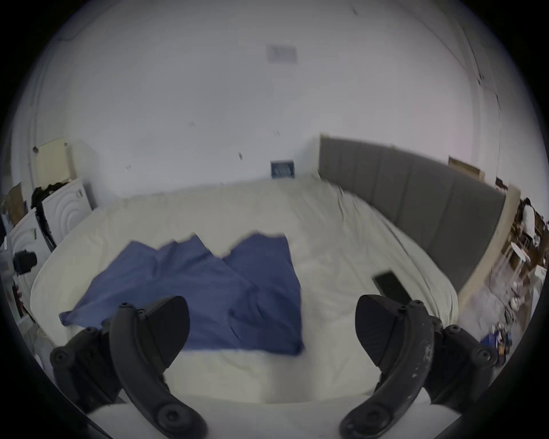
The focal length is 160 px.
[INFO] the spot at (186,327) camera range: 7.4 cm
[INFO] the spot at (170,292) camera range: 33.8 cm
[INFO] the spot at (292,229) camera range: 57.2 cm
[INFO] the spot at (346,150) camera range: 74.5 cm
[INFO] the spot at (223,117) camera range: 94.6 cm
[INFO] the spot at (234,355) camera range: 23.1 cm
